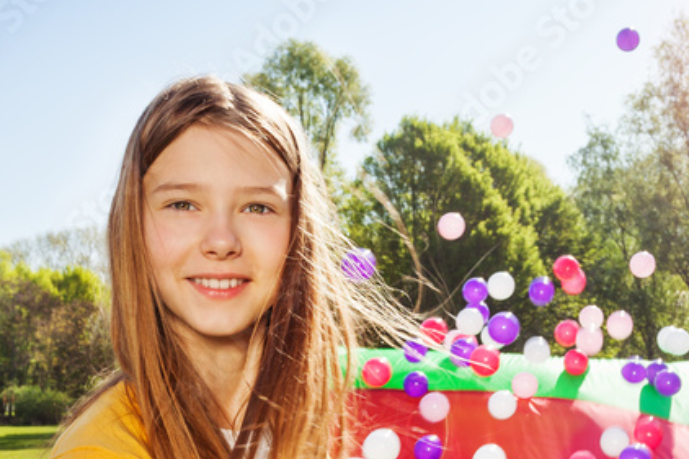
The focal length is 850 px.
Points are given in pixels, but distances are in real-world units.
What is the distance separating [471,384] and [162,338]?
10.1ft

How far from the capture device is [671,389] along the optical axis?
4110 millimetres

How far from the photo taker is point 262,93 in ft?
5.00

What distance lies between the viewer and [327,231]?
1.51 m

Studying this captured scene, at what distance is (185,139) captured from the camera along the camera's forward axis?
137 cm

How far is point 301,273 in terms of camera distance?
1435 millimetres

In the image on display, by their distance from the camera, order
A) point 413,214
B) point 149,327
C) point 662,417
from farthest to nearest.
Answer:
point 413,214, point 662,417, point 149,327

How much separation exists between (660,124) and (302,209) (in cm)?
2088

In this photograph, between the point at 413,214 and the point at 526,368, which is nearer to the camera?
the point at 526,368

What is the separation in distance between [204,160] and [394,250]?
60.1 ft

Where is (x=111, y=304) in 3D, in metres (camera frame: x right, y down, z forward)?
(-0.35, 0.12, 1.34)

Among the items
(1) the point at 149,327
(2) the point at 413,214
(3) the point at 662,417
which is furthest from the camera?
(2) the point at 413,214

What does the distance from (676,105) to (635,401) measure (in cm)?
1778

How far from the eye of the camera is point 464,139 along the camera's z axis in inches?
843

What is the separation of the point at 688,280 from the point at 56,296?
24.0 m

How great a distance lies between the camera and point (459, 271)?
20.1 metres

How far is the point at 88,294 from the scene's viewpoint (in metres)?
35.1

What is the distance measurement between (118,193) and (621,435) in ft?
10.3

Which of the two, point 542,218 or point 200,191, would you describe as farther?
point 542,218

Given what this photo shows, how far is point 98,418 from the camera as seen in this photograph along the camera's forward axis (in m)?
1.10

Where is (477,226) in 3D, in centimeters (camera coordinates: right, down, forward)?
(311, -5, 1978)

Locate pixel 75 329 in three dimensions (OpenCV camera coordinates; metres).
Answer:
(-9.80, 3.74, 32.23)

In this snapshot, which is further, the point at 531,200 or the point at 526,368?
the point at 531,200
